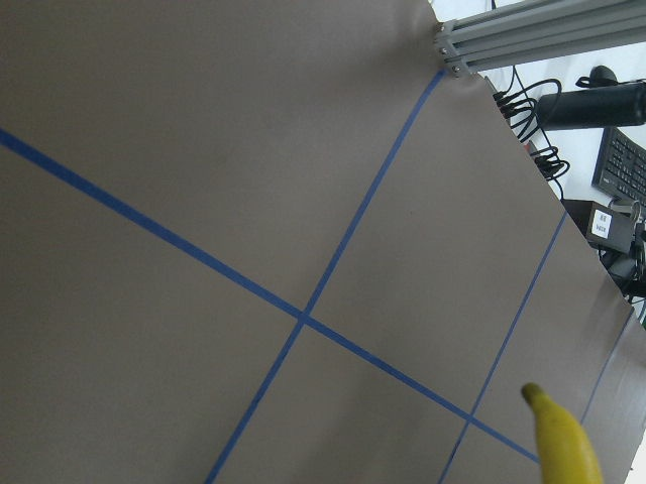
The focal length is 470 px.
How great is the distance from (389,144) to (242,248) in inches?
8.74

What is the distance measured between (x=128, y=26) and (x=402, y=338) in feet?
1.543

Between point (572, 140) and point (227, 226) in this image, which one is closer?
point (227, 226)

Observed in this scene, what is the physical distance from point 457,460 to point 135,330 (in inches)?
22.38

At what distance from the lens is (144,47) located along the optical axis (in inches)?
15.33

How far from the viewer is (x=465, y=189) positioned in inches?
25.82

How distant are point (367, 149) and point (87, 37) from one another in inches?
11.83

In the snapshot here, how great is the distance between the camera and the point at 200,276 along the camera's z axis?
447mm

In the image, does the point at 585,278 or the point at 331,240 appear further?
the point at 585,278

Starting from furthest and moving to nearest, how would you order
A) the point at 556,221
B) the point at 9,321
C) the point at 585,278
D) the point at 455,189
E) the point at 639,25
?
the point at 585,278
the point at 556,221
the point at 455,189
the point at 639,25
the point at 9,321

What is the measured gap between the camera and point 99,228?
0.389 metres

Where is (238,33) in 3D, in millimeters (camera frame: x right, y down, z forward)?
(-78, -195, 434)

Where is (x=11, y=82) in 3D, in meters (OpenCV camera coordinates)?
(-0.228, -0.118, 0.341)

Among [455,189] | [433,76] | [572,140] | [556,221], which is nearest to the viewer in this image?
[433,76]

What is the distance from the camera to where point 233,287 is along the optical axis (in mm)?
469

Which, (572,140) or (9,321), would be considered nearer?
(9,321)

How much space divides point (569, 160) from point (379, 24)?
677 mm

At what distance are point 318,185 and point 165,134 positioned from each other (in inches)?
6.71

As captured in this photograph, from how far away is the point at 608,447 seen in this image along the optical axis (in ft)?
3.626

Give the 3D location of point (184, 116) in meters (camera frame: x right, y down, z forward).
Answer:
(-0.123, -0.113, 0.416)

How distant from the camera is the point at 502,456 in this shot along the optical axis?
82.4 centimetres

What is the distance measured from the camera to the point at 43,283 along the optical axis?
0.372 metres

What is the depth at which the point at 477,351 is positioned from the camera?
731 mm
